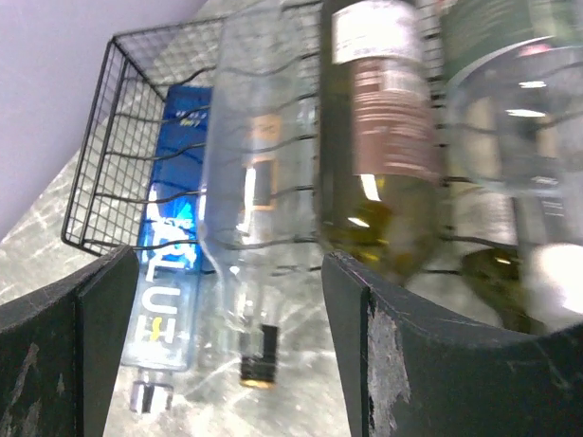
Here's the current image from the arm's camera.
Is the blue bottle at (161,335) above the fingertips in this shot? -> No
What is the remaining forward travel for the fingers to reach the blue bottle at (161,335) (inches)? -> 2.2 inches
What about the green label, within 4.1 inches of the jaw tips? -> No
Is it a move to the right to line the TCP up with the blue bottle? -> No
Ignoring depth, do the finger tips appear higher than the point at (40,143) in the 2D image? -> No
